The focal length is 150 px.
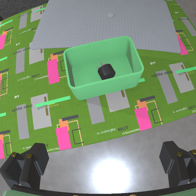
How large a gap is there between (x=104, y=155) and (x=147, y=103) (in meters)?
0.897

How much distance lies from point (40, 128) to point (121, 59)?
1.043 feet

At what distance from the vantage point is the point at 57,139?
39.7 cm

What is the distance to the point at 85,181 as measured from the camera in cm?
112.4

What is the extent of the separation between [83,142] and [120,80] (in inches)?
7.38

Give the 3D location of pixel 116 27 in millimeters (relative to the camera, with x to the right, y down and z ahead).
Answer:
(66, -252, 503)

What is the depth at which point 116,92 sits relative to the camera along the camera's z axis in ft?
1.408

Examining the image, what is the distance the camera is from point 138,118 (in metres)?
0.402

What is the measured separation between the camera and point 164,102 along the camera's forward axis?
411 millimetres

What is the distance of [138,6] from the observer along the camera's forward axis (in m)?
0.537

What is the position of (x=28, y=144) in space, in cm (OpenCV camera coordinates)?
(-20.3, 13.5, 39.6)

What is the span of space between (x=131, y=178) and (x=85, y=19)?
1.166 meters

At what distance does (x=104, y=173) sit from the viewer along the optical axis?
113.6 centimetres

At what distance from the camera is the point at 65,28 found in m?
0.516
